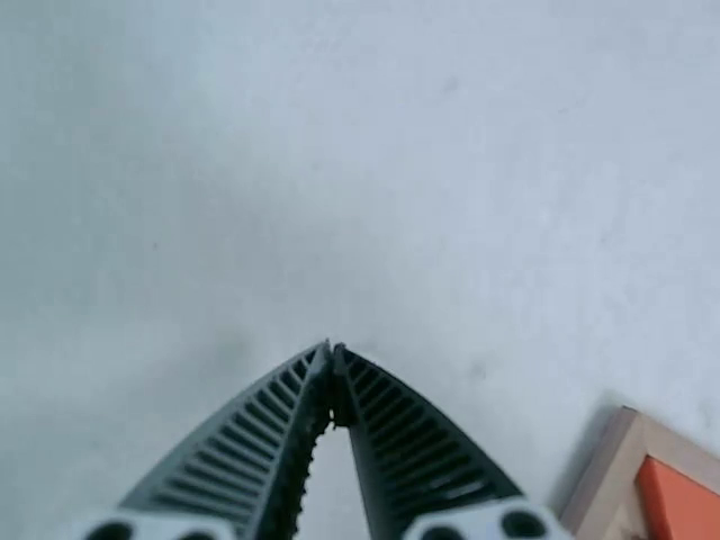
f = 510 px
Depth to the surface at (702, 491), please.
around 15.5 cm

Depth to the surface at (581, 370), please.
around 15.8 cm

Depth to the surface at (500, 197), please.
around 15.6 cm

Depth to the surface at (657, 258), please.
around 16.3 cm

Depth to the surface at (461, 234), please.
around 15.4 cm

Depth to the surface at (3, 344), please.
around 13.4 cm

